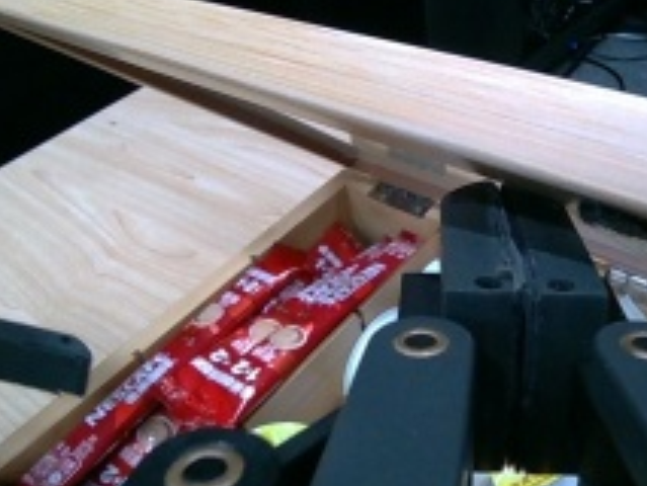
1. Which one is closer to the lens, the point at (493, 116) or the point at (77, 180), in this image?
The point at (493, 116)
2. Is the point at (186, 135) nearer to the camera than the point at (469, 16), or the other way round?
The point at (186, 135)
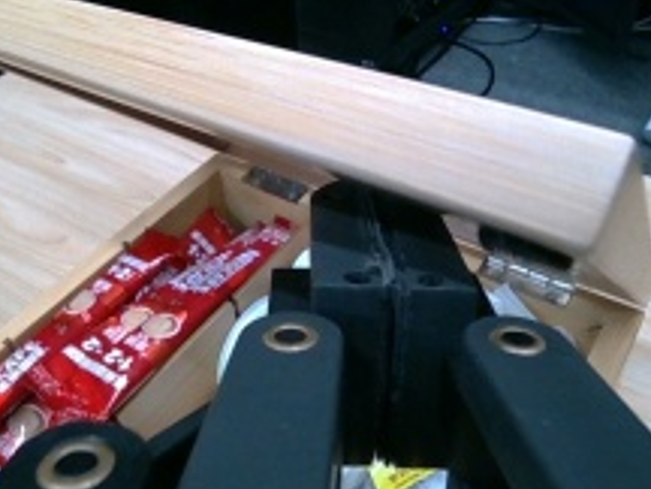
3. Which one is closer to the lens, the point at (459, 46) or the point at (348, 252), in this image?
The point at (348, 252)
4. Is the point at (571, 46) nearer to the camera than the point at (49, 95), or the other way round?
The point at (49, 95)
